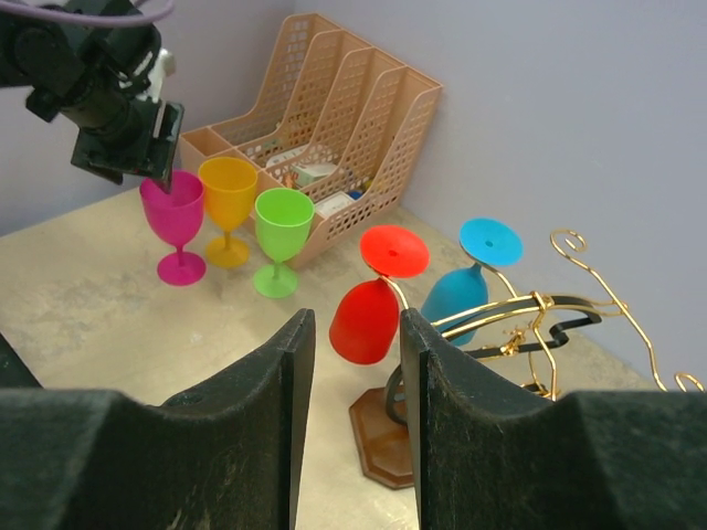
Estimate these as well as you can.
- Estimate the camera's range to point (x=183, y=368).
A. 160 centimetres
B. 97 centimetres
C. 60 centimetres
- C
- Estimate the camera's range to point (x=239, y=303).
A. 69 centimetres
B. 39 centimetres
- A
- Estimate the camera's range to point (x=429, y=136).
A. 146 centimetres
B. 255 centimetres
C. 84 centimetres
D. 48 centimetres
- C
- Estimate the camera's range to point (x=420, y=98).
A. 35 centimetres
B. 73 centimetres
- B
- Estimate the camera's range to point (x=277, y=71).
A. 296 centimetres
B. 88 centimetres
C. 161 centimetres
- B
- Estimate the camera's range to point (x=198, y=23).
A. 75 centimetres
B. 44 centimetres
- A
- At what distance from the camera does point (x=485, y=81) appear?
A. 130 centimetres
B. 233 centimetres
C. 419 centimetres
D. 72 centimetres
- D
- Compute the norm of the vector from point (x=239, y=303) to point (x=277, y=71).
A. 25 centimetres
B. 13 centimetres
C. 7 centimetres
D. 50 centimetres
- D
